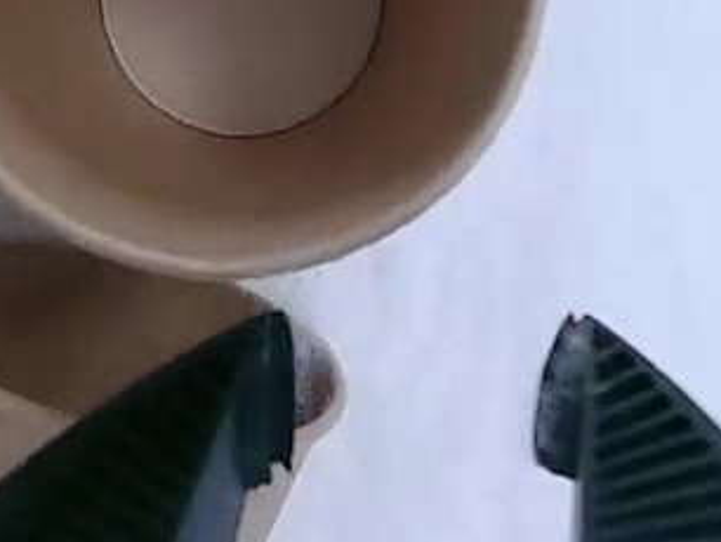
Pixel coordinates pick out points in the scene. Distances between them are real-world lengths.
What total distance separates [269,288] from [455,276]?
0.125ft

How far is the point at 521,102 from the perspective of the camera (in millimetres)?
212

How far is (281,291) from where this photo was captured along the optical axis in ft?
0.71

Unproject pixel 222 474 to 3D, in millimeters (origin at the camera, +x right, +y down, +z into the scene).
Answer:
(-14, 21, 113)

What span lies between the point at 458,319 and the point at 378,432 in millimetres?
29

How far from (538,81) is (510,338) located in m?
0.05

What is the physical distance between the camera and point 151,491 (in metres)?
0.10

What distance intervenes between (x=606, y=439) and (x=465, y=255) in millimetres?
110

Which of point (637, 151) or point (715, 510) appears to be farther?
point (637, 151)

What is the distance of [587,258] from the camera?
8.69 inches

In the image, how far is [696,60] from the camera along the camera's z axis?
0.696 feet

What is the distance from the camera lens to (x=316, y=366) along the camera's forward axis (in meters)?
0.22

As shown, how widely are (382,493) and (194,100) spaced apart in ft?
0.31

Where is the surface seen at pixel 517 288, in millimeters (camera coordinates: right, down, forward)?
(32, 3, 221)

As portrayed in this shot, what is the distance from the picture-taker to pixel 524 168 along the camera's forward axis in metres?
0.21

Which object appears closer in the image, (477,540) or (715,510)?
(715,510)

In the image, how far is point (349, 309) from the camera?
8.66 inches

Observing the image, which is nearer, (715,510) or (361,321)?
(715,510)

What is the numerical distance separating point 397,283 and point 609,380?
0.328ft

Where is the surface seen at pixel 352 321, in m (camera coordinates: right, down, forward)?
(-0.002, 0.010, 0.221)

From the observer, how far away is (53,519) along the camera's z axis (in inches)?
3.81
